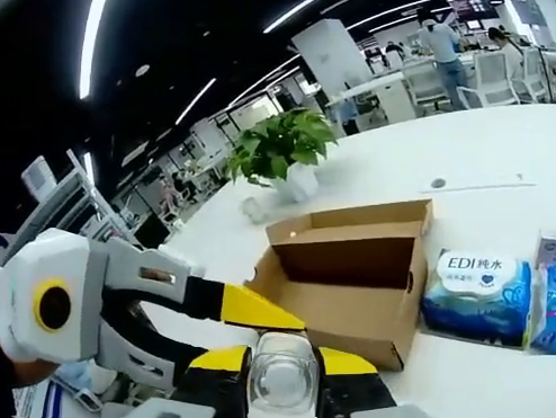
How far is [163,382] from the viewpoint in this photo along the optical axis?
10.0 cm

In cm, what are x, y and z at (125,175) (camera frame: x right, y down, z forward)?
(-407.6, -102.4, 541.9)

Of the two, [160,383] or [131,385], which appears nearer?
[160,383]

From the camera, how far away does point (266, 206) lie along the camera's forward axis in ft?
3.141

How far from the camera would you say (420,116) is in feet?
8.445

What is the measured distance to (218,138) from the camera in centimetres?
594.8

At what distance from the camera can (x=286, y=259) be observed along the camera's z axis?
475 mm

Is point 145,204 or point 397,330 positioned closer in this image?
point 397,330

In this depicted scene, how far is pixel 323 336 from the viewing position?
248 mm

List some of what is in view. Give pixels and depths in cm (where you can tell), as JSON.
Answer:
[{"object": "big white bench", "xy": [498, 162]}, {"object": "green leafy plant", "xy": [284, 142], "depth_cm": 71.0}, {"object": "thin flat strip", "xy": [475, 185], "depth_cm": 38.6}, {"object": "person", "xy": [441, 44]}]

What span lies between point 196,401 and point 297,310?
389 millimetres

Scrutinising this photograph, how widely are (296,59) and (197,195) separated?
4.169 m

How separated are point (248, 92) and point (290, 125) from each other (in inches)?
218.99

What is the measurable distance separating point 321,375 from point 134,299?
0.389ft

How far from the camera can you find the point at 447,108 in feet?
7.315

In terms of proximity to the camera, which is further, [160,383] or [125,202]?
[125,202]

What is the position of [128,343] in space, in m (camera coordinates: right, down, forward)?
(-0.090, 0.076, 0.104)

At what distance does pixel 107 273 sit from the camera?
114 mm
